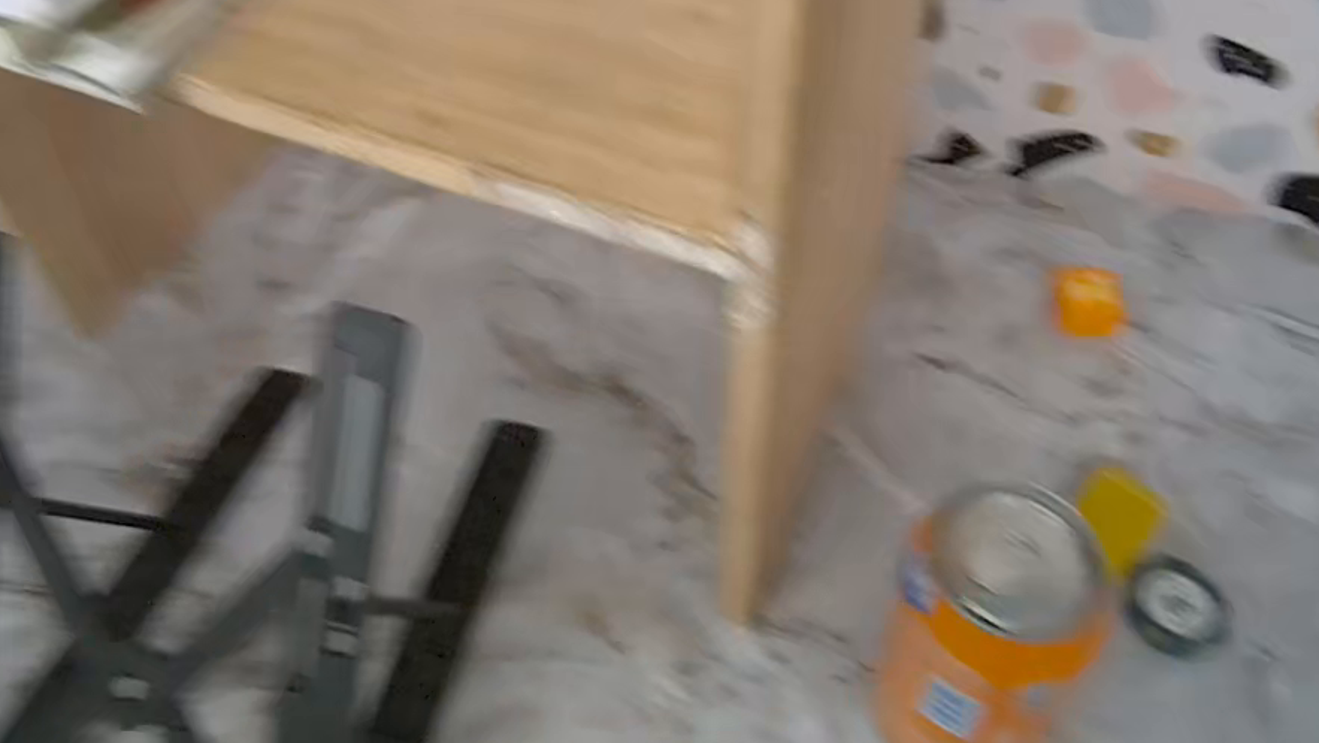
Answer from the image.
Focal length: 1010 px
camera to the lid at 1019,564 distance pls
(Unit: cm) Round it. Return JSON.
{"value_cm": 32}

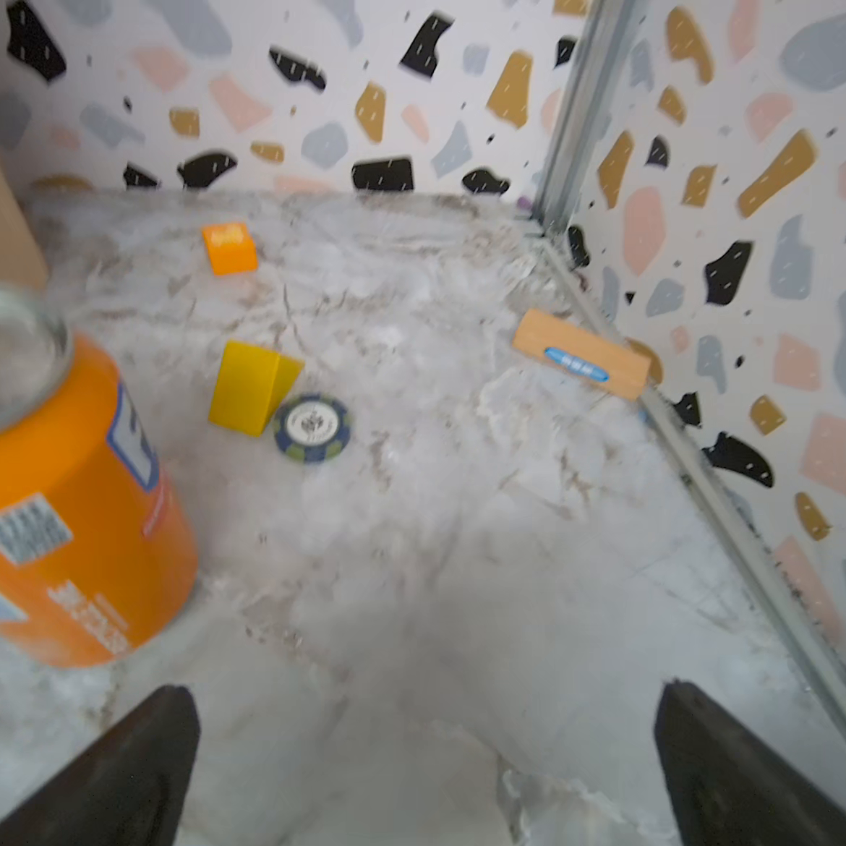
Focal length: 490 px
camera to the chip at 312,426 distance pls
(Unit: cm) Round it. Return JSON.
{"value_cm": 26}

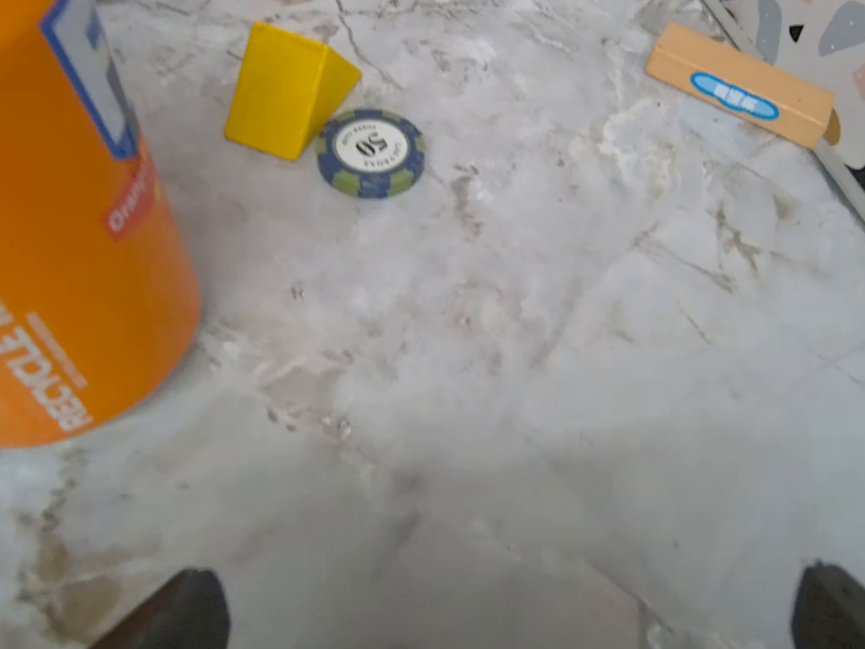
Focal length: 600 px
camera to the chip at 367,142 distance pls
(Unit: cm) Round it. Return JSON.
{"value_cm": 23}

